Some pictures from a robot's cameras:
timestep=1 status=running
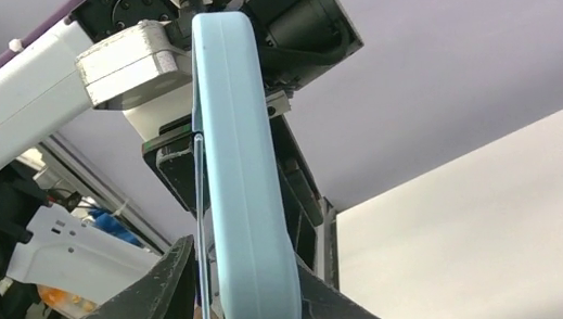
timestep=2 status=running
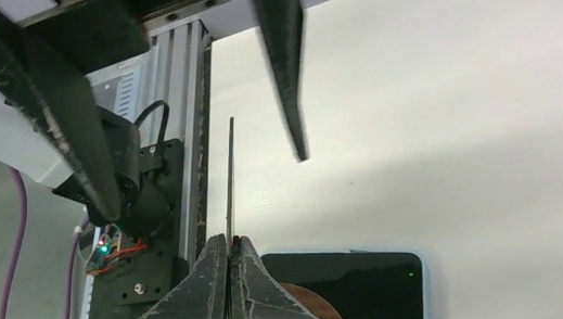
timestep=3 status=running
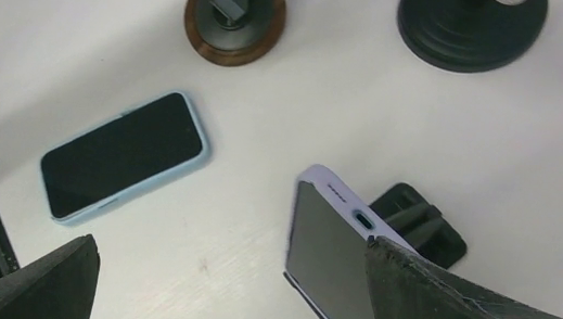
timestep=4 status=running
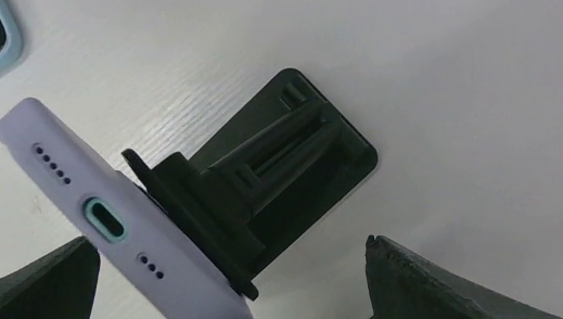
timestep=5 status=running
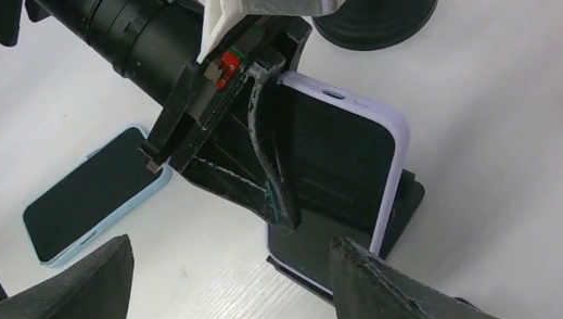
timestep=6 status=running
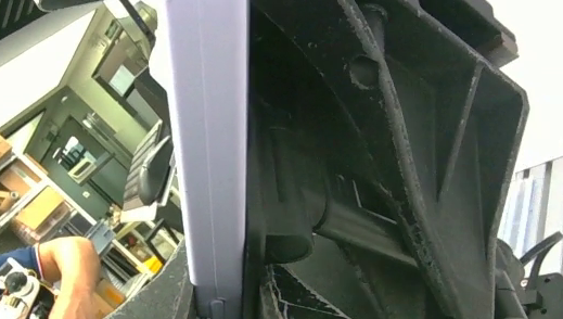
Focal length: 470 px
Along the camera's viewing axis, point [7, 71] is 413.0 cm out.
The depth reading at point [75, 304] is 83.8 cm.
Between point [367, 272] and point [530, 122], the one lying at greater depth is point [530, 122].
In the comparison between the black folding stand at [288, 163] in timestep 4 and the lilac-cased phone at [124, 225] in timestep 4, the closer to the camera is the lilac-cased phone.
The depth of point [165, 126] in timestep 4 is 25.7 cm.
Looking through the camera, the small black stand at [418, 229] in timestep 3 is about 30.8 cm away.
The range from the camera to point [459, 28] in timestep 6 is 16.1 cm.
